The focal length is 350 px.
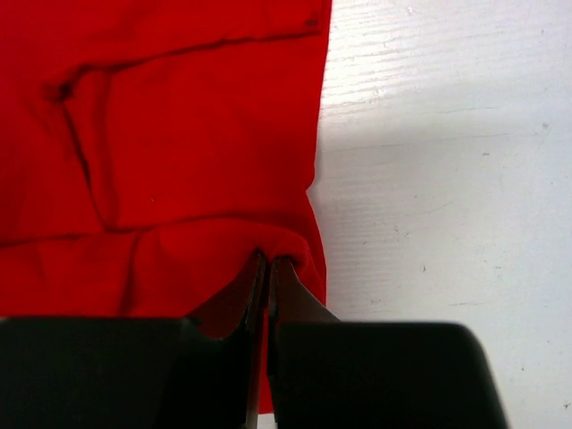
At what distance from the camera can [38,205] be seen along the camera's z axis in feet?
0.600

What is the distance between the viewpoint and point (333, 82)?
0.170m

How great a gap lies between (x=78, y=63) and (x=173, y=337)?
0.173 meters

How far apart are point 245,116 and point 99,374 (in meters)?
0.153

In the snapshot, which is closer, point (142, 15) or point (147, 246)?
point (142, 15)

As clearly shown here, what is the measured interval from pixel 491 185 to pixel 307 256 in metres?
0.104

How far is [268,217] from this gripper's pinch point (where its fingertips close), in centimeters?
3.4

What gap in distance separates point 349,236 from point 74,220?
0.147m

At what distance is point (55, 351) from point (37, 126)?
184mm

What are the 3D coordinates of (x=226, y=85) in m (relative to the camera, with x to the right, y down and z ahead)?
(-0.029, -0.065, 0.168)

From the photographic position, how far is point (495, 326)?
0.669 feet

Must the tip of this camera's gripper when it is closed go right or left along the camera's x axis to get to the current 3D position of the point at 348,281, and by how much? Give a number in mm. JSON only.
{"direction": "right", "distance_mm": 41}

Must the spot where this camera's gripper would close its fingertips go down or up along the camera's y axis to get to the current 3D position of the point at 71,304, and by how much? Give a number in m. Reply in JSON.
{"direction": "down", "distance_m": 0.028}

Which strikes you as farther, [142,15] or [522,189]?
[522,189]

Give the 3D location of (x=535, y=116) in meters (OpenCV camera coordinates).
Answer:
(0.124, -0.051, 0.172)

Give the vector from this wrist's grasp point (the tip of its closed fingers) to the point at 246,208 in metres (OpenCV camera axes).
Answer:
(-0.014, -0.022, 0.029)

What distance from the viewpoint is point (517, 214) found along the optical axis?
7.30 inches

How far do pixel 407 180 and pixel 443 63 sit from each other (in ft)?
0.189

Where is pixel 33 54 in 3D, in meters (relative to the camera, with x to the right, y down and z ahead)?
(-0.117, -0.076, 0.160)

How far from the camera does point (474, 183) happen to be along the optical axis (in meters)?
0.182

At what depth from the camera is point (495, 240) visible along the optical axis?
190 mm

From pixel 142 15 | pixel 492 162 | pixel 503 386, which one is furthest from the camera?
pixel 503 386

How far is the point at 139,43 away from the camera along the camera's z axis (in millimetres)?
159

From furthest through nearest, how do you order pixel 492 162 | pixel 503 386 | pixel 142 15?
pixel 503 386 → pixel 492 162 → pixel 142 15

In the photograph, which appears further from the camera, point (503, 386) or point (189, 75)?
point (503, 386)

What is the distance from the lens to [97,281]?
17.9 centimetres

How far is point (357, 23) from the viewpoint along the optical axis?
0.535 feet
